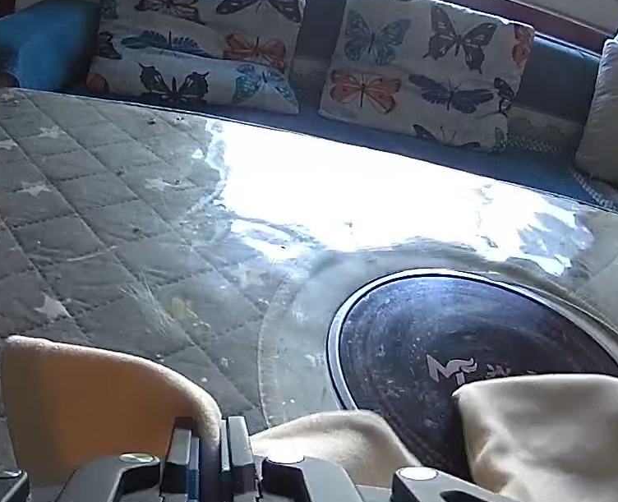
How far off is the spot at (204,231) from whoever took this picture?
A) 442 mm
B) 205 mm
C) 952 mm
A)
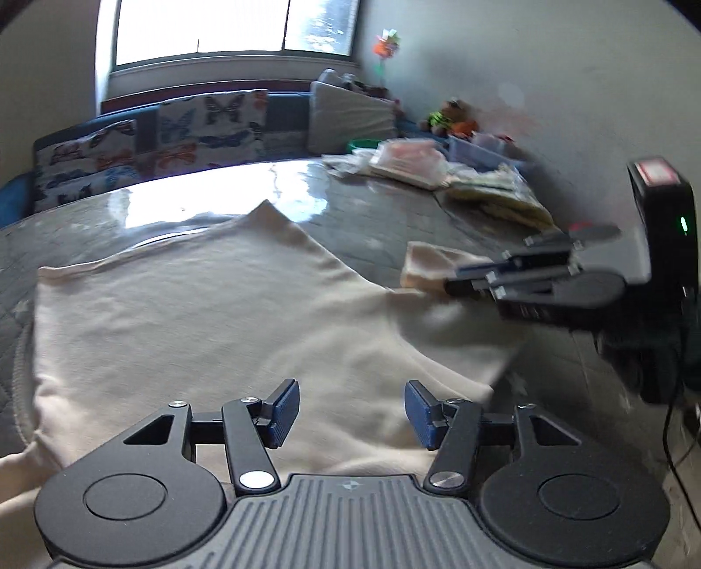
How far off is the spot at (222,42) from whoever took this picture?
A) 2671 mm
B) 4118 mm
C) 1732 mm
C)
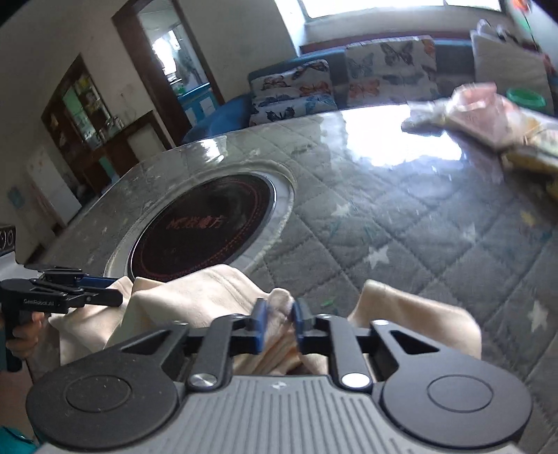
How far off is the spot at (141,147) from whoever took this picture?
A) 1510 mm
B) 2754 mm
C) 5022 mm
B)
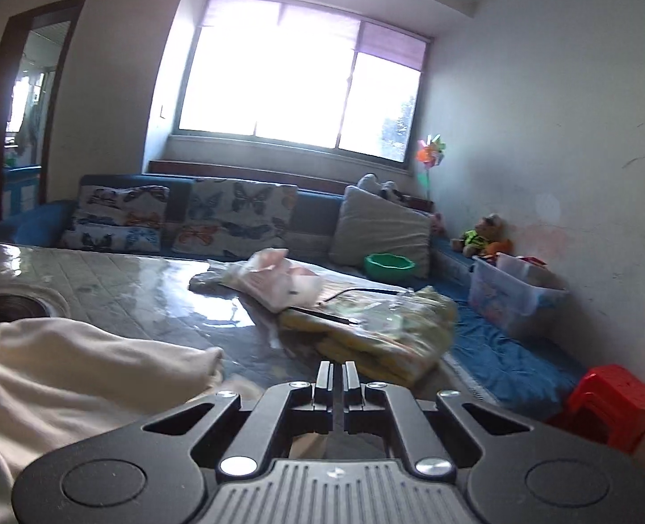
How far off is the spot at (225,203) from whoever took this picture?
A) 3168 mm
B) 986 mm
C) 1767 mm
C)
